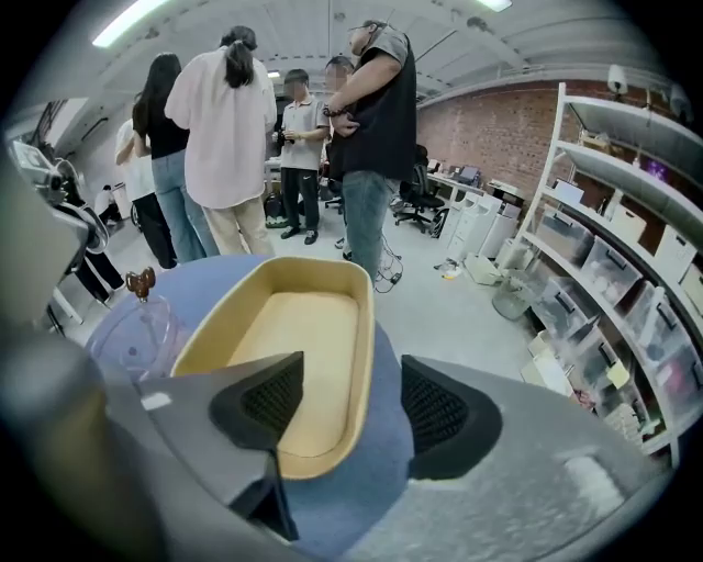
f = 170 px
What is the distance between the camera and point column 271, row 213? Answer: 1.774 m
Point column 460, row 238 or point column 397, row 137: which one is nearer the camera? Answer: point column 397, row 137
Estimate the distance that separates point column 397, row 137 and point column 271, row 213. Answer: 1.730 m
